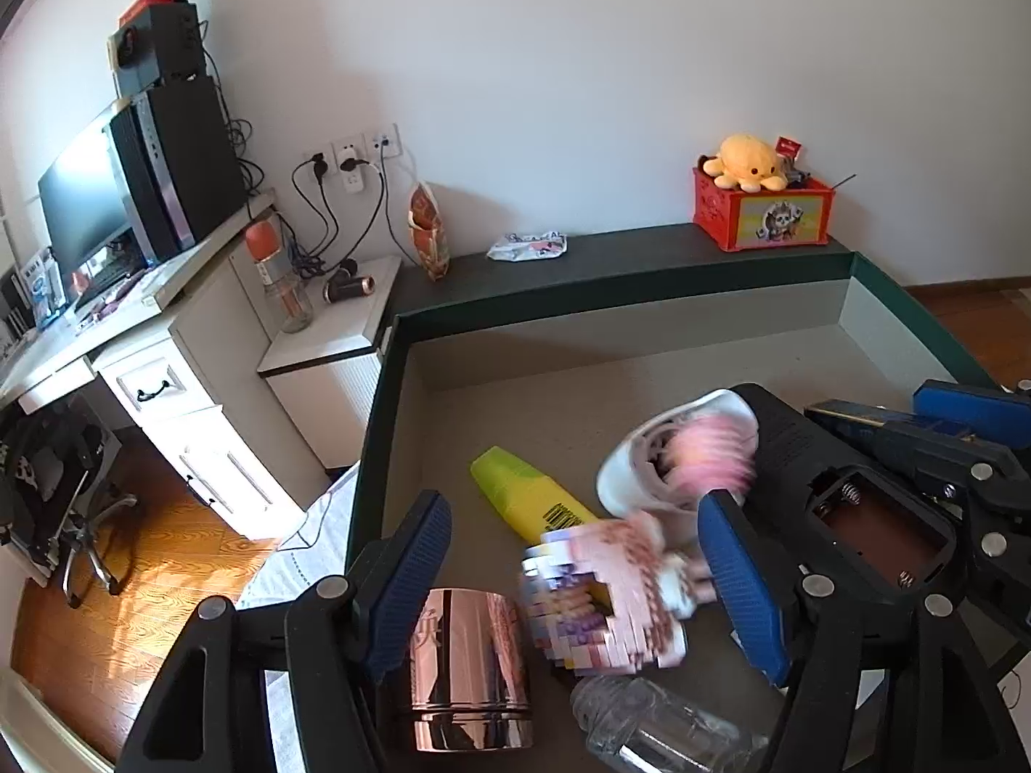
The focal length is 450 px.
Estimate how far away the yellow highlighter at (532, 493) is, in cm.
18.6
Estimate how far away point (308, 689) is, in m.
0.04
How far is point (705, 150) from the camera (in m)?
1.04
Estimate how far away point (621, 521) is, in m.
0.14
